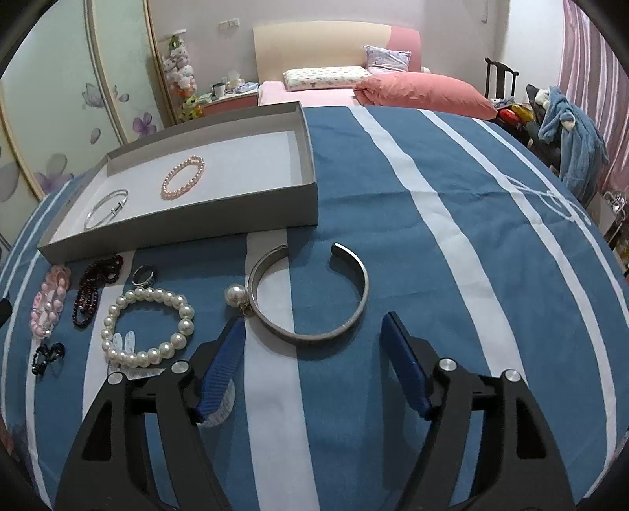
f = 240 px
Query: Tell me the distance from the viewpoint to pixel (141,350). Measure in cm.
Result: 11.3 centimetres.
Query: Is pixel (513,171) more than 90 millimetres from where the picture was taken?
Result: Yes.
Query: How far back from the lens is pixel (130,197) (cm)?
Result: 21.6 centimetres.
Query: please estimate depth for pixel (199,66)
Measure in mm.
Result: 1442 millimetres.
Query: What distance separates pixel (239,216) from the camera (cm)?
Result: 15.1 centimetres.
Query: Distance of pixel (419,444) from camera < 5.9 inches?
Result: Yes.
